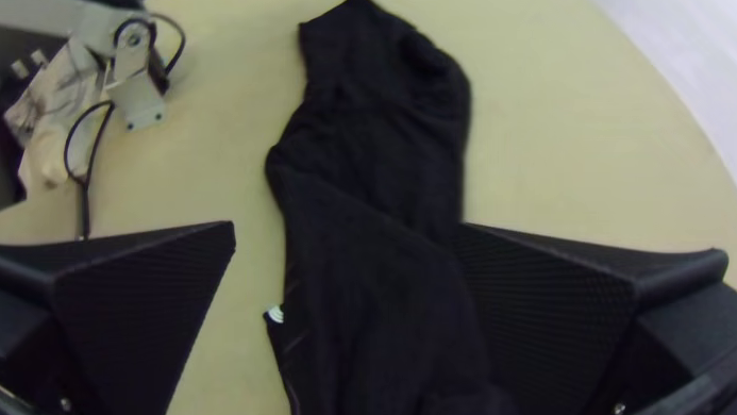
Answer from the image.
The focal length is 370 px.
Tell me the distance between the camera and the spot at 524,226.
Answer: ~30.7 centimeters
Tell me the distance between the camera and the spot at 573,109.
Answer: ~35.9 centimeters
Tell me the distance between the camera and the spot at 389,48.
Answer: ~39.2 centimeters
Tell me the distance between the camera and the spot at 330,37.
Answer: ~39.9 centimeters
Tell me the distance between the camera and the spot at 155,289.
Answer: ~6.7 centimeters
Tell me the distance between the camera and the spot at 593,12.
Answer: ~43.5 centimeters
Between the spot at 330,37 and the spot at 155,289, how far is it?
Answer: ~39.8 centimeters
